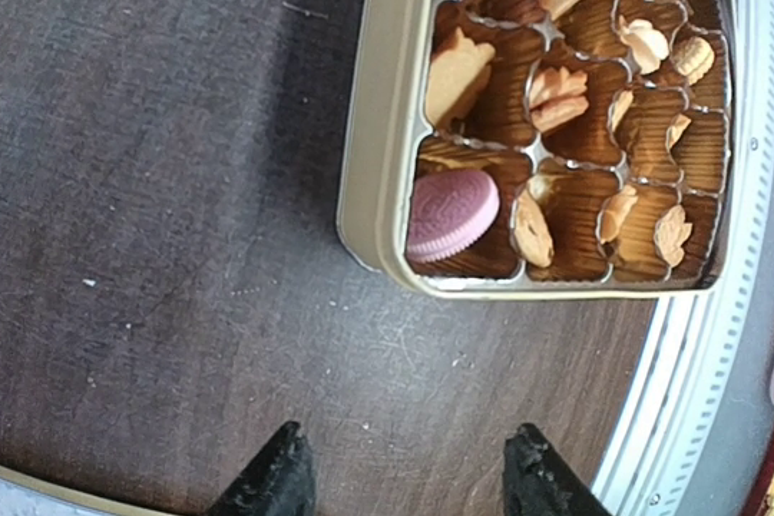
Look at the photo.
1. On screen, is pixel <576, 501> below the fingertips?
yes
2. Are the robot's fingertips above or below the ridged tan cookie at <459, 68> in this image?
below
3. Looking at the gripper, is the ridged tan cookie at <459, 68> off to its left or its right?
right
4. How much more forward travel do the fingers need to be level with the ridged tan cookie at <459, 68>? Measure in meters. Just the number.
0.101
